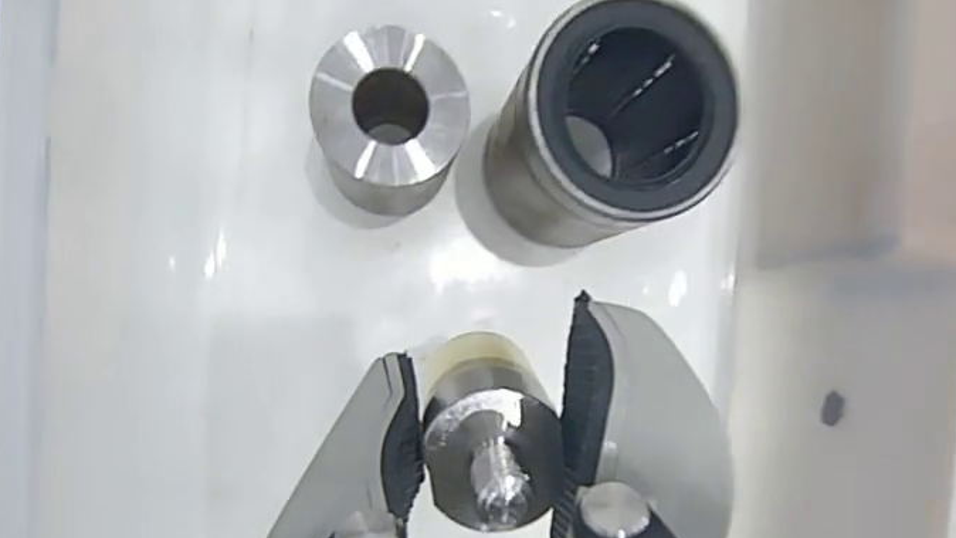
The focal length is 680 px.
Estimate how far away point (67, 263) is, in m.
0.116
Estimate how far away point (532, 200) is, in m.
0.174
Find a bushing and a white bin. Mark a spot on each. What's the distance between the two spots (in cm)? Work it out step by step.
Bushing: pixel (386, 122), depth ≈ 17.3 cm
White bin: pixel (909, 317), depth ≈ 15.6 cm
Difference in the image plane ≈ 13.6 cm
Depth difference = 17.3 - 15.6 = 1.7 cm
Straight-line distance = √(difference in the image plane² + depth difference²) = √(13.6² + 1.7²) = 13.7 cm
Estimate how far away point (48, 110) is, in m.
0.107
